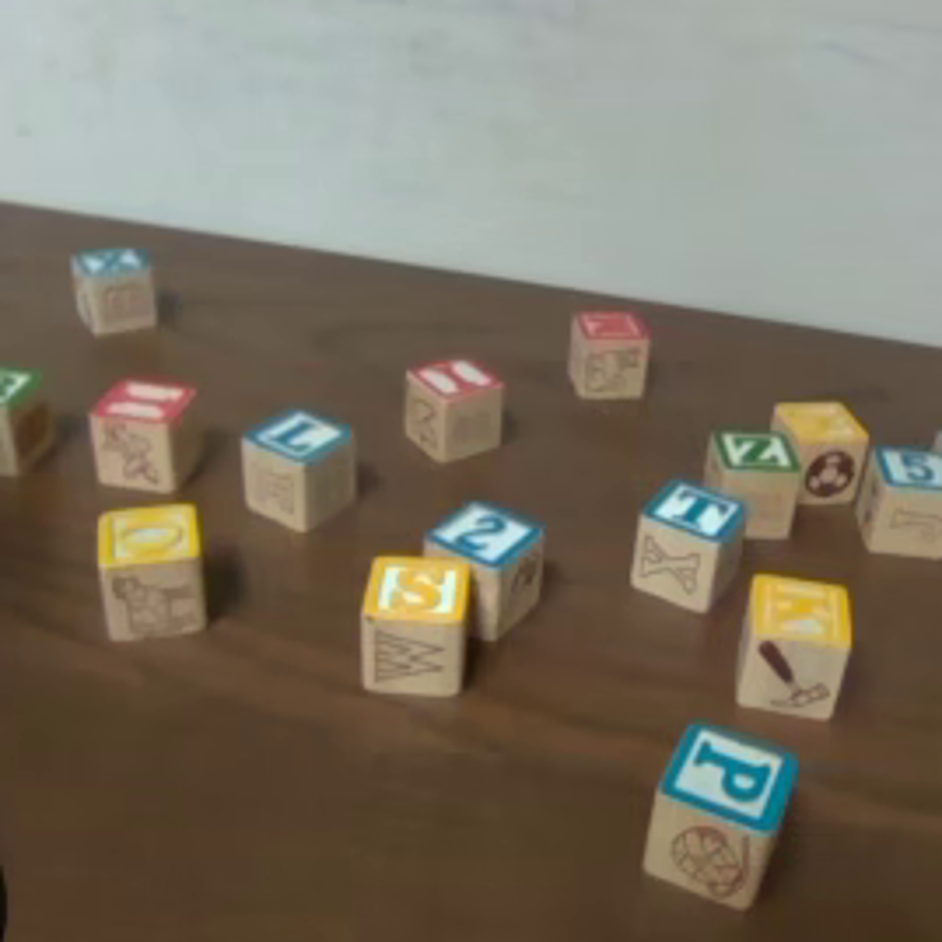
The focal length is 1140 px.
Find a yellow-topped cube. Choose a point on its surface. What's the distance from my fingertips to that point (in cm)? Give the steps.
Where the fingertips would meet: pixel (561, 899), depth ≈ 9.5 cm
Yellow-topped cube: pixel (148, 537), depth ≈ 35.4 cm
Ahead = object depth − fingertip depth = 35.4 − 9.5 = 25.9 cm
Right of the fingertips ≈ -12.9 cm
Down from the fingertips ≈ -1.8 cm
Straight-line distance = √(ahead² + right² + down²) = √(25.9² + (-12.9)² + (-1.8)²) = 29.0 cm
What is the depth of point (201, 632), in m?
0.365
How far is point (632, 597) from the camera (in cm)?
40.0
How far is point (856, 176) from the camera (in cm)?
56.8
